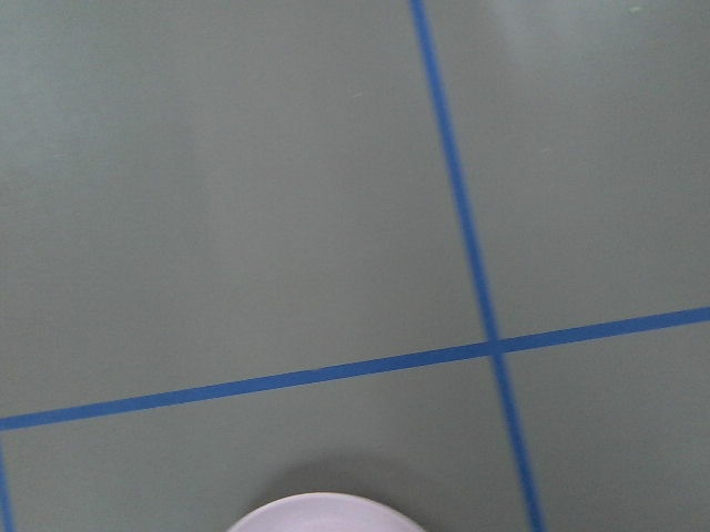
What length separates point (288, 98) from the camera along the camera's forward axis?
0.396 meters

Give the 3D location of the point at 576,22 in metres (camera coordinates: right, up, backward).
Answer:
(0.163, 0.182, -0.379)

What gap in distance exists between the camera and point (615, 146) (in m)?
0.371

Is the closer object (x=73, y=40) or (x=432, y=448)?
(x=432, y=448)

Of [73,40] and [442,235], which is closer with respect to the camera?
[442,235]

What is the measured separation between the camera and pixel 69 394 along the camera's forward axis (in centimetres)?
40.6

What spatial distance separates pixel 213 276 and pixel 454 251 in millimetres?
184

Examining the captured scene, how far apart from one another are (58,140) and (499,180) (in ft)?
1.138

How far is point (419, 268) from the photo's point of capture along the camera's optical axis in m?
0.381

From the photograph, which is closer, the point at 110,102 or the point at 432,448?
the point at 432,448

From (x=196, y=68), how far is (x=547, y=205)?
287 millimetres

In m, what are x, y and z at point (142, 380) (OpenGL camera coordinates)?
(-0.165, -0.088, -0.400)

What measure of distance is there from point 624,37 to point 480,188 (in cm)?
15.3

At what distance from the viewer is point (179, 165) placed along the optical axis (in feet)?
1.327

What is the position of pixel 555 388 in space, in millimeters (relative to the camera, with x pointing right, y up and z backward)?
(140, -84, -360)

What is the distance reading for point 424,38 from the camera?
38.7 centimetres

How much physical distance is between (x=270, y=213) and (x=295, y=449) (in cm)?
17.9

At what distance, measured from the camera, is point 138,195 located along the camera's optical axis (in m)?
0.406

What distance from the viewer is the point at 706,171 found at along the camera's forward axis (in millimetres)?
363

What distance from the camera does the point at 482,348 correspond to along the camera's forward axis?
0.369 meters
